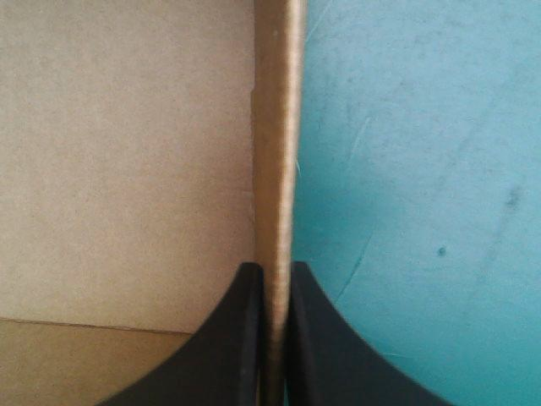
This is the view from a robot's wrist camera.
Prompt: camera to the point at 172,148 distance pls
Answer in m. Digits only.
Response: 0.184

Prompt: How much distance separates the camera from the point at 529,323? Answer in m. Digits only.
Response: 0.186

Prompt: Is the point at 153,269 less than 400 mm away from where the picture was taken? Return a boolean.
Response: true

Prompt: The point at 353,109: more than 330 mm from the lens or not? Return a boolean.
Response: false

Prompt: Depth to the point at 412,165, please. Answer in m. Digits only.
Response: 0.180

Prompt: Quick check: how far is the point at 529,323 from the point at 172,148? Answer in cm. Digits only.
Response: 17.6

